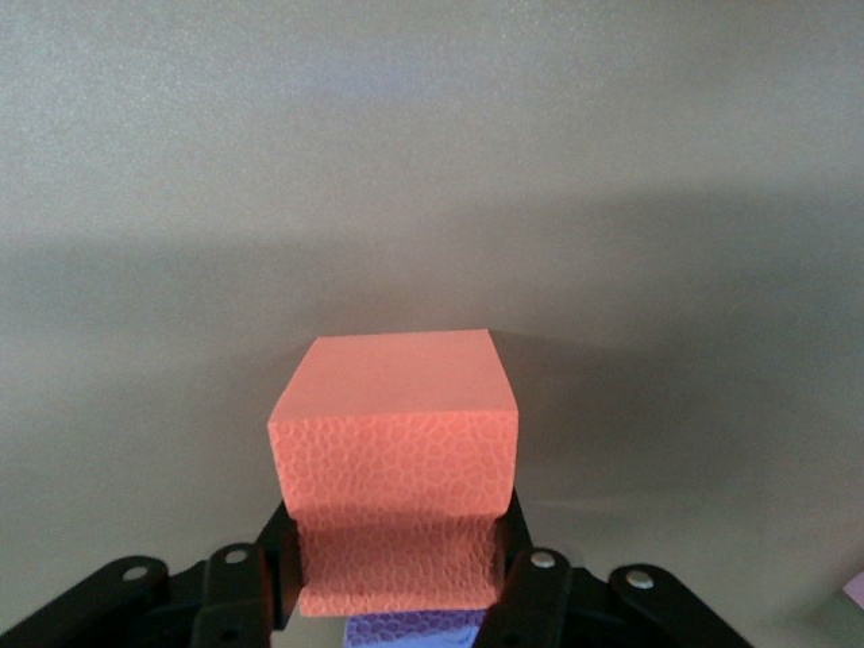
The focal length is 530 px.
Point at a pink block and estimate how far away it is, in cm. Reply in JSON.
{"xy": [392, 428], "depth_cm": 11.9}
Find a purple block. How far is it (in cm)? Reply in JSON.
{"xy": [439, 628], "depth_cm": 15.8}
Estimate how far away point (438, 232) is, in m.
0.16
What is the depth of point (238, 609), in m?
0.09
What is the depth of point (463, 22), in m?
0.15
